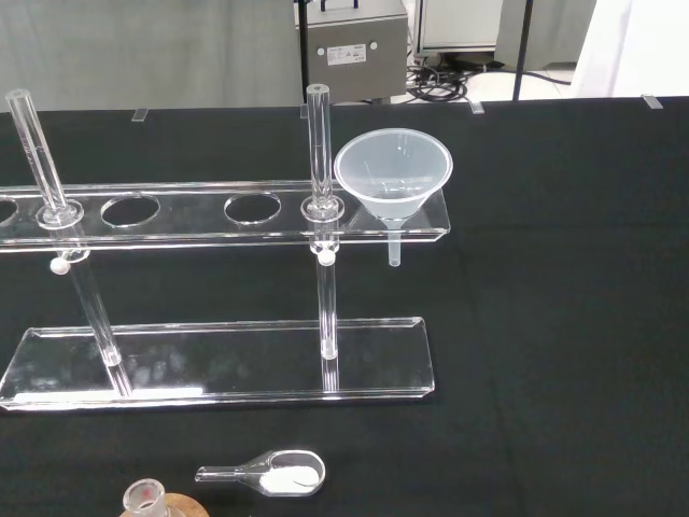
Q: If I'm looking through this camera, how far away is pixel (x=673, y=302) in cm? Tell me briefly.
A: 71.4 centimetres from the camera.
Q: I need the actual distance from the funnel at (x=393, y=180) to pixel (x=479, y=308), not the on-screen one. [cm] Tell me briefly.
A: Close to 23.3 centimetres.
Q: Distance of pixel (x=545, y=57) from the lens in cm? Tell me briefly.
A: Close to 237.1 centimetres.
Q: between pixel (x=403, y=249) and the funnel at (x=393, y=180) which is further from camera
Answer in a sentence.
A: Pixel (x=403, y=249) lies farther out.
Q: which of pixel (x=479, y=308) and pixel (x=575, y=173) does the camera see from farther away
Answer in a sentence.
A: It's pixel (x=575, y=173).
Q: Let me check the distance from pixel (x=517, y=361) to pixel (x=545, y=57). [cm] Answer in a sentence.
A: It comes to 198.4 centimetres.
